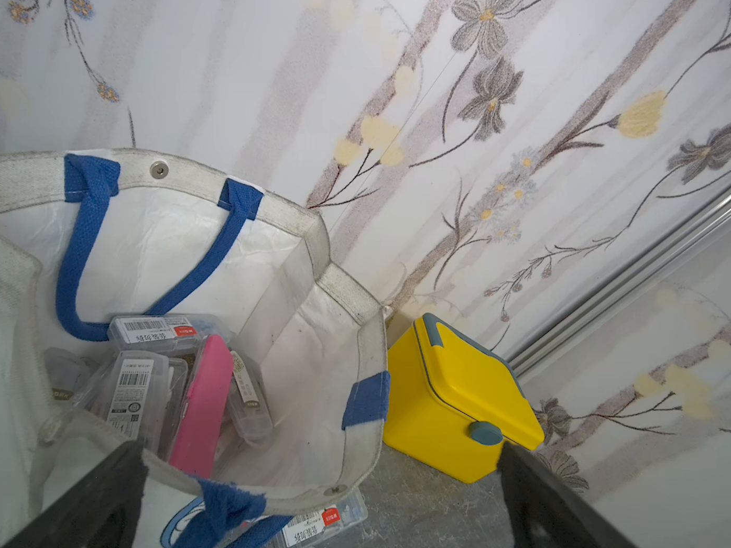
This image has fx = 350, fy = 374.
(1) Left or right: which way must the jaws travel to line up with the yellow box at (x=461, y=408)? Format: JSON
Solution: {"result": "right"}
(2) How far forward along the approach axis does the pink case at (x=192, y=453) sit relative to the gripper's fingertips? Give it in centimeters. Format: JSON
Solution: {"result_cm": 12.5}
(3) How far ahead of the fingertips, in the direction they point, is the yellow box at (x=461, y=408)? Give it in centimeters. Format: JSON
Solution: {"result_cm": 27.4}
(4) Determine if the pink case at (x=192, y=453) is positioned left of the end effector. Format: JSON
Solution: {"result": true}
